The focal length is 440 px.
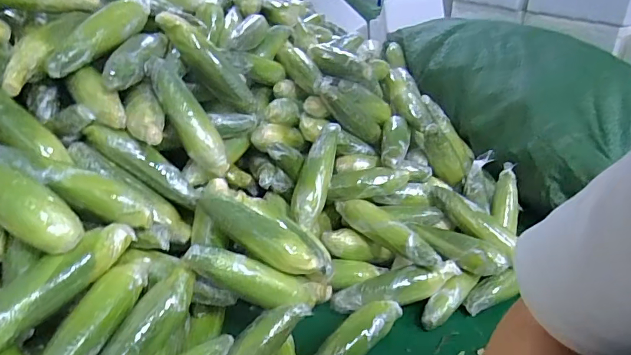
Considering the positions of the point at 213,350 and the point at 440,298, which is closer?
the point at 213,350

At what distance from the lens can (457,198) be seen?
945 millimetres

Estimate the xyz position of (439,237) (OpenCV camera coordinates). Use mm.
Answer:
(247, 120, 884)

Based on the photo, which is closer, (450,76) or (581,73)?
(581,73)

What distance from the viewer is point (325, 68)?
1076mm

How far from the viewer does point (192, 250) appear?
2.134 ft

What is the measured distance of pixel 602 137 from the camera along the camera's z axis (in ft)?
3.550

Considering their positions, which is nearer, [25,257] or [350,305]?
[25,257]

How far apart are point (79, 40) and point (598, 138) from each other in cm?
115.7

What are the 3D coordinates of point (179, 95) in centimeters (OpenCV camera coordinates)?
(-24.0, -14.4, 78.0)

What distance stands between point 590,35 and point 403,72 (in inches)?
62.22

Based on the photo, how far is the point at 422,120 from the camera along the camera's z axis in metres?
1.021

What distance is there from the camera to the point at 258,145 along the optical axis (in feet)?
3.046

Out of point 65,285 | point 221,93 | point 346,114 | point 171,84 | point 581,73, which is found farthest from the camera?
point 581,73

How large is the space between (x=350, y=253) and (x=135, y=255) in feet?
1.377

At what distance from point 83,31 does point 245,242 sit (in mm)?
475

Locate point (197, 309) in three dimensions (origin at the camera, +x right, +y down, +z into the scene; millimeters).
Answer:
(-202, 228, 761)

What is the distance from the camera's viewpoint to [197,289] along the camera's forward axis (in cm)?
68.7

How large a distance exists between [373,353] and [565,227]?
0.569 metres

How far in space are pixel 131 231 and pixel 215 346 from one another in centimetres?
20.7

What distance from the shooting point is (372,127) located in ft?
3.593

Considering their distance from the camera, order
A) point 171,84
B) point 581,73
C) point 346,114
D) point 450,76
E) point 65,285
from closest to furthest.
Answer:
1. point 65,285
2. point 171,84
3. point 346,114
4. point 581,73
5. point 450,76

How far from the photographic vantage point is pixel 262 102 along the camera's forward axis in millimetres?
1090
